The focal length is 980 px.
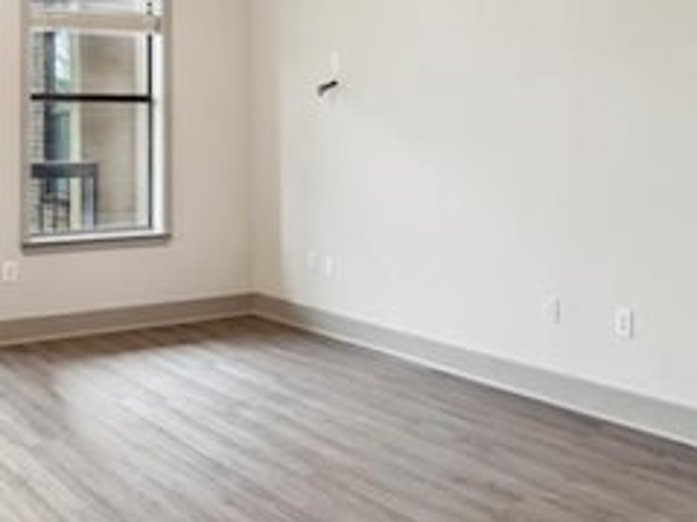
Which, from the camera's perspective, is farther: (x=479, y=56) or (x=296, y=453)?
(x=479, y=56)

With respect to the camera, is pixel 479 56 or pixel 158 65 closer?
pixel 479 56

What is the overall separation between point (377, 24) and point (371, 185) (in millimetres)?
1002

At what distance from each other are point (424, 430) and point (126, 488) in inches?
54.4

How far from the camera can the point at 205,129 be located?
7112 mm

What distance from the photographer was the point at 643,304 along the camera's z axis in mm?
4418

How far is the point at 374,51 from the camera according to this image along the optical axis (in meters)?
6.02

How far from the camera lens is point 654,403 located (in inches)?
173

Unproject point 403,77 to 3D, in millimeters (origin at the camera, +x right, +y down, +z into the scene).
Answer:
(335, -1114, 5797)

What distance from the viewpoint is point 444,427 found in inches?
180

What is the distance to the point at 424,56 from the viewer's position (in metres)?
5.62

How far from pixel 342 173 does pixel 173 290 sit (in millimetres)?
1599

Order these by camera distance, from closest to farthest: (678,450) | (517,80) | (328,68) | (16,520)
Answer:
(16,520) < (678,450) < (517,80) < (328,68)

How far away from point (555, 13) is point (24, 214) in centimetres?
368

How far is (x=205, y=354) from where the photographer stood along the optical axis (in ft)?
20.0

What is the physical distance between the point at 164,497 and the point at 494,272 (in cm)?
225

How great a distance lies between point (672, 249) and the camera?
4269 millimetres

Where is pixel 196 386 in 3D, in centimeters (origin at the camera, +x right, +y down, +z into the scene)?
(-81, 66, 533)

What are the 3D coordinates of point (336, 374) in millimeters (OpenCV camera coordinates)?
(-62, 622, 5531)

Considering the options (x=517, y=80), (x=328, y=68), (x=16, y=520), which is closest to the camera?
(x=16, y=520)

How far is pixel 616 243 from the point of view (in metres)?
4.51

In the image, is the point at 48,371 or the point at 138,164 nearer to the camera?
the point at 48,371

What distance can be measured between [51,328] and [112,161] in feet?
4.04
